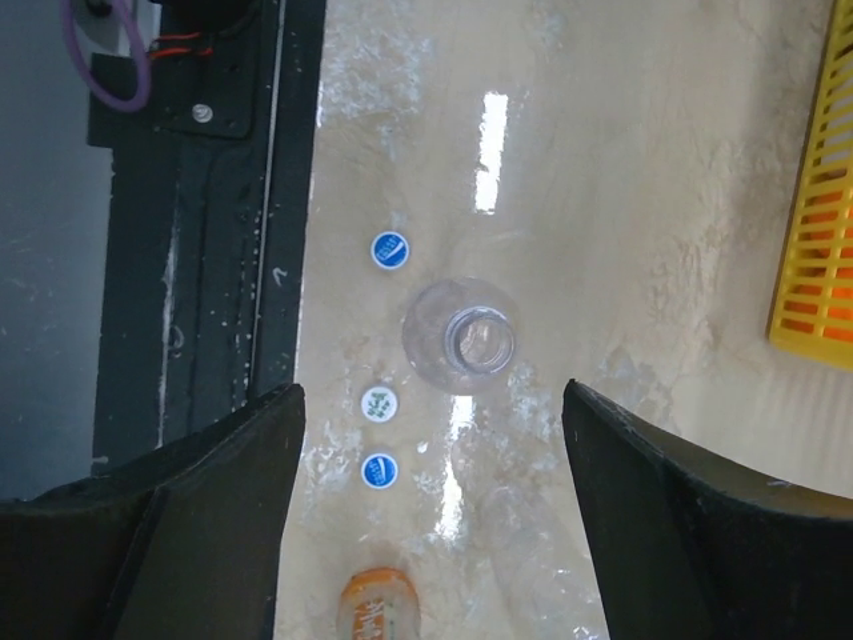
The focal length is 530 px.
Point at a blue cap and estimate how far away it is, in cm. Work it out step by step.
Pixel: (389, 250)
Edge pixels: (389, 231), (389, 270)
Span in pixels = 270 − 231 = 39 px
Real span ≈ 3.0 cm
Depth = focal length × real span ÷ span in pixels = 530 × 3.0 ÷ 39 = 40.8 cm
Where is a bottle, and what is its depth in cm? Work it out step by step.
Pixel: (380, 610)
Edge pixels: (340, 604), (417, 604)
Span in pixels = 417 − 340 = 77 px
Real span ≈ 5.8 cm
Depth = focal length × real span ÷ span in pixels = 530 × 5.8 ÷ 77 = 39.9 cm
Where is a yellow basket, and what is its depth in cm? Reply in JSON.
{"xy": [813, 307], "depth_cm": 39.5}
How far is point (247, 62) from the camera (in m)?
0.39
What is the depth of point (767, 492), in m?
0.07
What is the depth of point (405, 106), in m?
0.41
